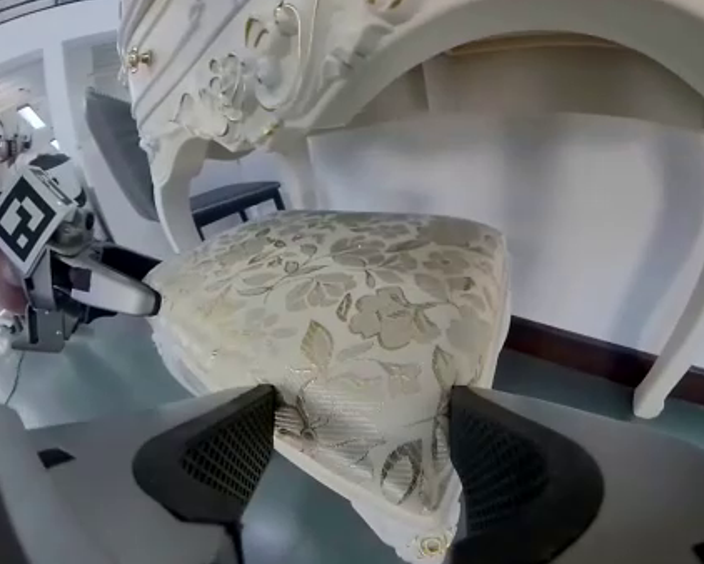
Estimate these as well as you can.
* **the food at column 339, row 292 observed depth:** No food in view.
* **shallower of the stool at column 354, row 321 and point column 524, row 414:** Point column 524, row 414.
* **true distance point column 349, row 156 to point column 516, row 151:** 15.6 in.
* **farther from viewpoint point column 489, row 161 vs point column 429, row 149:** Point column 429, row 149.
